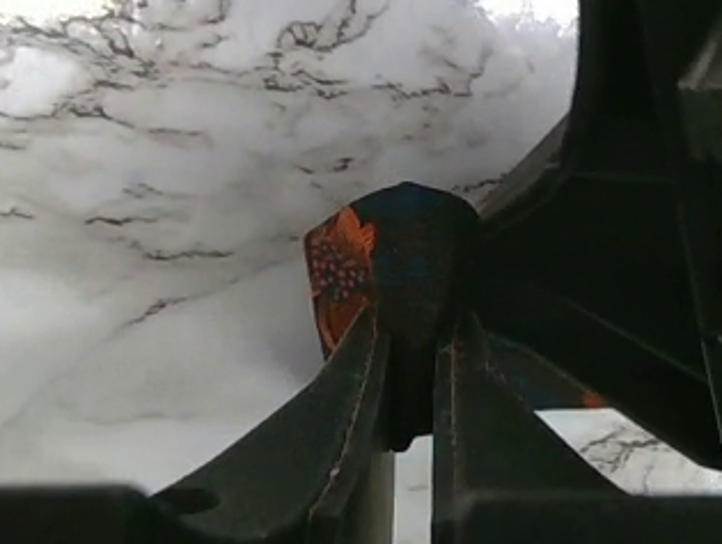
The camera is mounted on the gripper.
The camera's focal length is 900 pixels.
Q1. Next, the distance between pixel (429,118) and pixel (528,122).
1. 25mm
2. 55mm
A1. 1

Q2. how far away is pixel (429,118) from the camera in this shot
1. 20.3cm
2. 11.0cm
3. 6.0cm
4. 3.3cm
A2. 1

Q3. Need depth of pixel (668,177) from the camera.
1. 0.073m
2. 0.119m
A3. 2

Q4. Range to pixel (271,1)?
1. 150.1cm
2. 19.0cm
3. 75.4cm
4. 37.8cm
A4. 2

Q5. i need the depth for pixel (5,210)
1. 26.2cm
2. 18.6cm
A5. 2

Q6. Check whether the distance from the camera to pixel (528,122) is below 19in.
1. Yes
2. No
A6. 1

